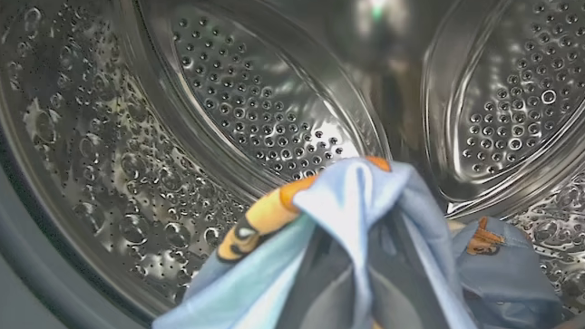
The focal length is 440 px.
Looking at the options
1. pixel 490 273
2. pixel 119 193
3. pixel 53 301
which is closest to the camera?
pixel 53 301

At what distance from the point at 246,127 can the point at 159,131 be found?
3.65 inches

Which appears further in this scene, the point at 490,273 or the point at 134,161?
the point at 134,161

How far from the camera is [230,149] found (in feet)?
1.745

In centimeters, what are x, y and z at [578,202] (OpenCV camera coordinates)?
(26.8, 3.7, 38.7)

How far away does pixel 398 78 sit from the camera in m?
0.444

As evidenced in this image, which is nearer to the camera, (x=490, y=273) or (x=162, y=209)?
(x=490, y=273)

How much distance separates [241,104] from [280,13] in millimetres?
115

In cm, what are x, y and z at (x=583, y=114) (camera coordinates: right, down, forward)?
(30.9, -5.2, 43.2)

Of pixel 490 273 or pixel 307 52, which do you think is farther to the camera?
pixel 307 52

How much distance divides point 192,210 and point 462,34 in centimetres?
31.6

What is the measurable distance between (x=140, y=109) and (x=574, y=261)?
42.5 cm

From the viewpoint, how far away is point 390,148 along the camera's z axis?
1.538 feet

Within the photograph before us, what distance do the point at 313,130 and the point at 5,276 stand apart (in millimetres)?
350

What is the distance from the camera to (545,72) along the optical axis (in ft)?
1.384

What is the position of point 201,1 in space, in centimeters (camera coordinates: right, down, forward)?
(-8.9, -16.3, 45.1)

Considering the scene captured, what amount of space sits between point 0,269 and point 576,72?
477 millimetres

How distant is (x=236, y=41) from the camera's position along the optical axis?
46.7 centimetres

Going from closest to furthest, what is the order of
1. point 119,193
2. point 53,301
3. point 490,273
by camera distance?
point 53,301 < point 490,273 < point 119,193

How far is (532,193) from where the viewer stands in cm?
45.1

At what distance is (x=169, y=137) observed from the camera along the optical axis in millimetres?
492

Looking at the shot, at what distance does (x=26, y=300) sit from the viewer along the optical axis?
0.651 ft

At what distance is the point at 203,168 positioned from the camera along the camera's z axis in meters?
0.507
